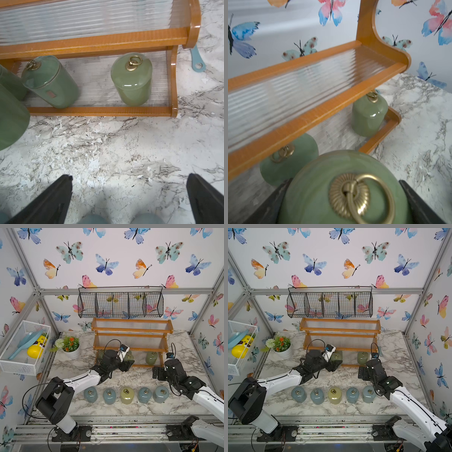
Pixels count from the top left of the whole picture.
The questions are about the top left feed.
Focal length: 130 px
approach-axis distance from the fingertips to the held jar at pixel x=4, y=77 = 22.0 centimeters.
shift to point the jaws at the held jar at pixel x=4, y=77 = Left by 27.7 centimeters, then up by 2.5 centimeters.
